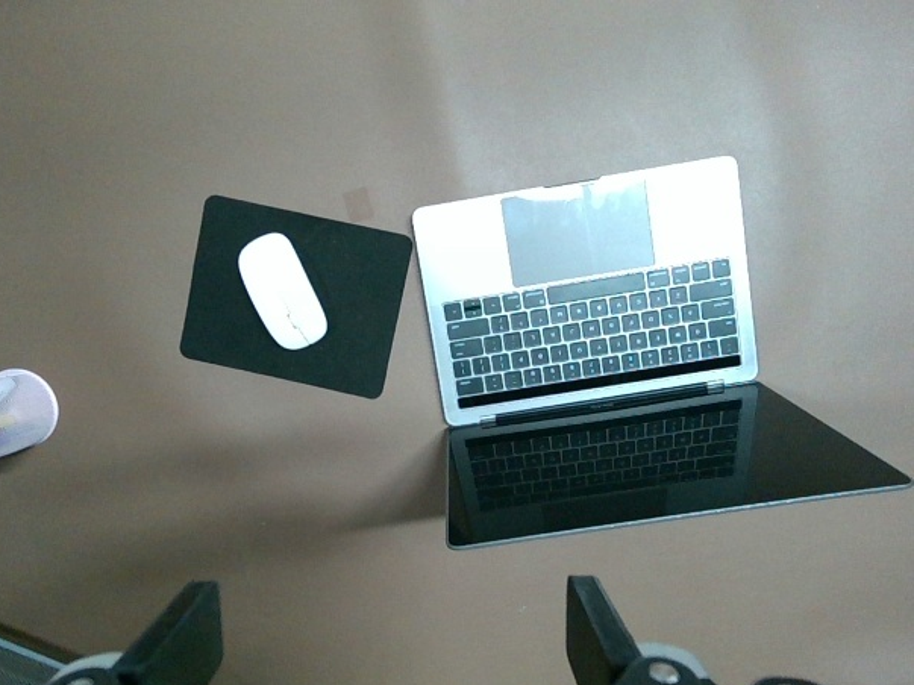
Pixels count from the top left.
Q: Which way and how far, on each of its three axes, should the hand travel to reach the silver-grey laptop at 578,294? Measure in cm.
A: right 14.6 cm, up 9.9 cm and forward 40.0 cm
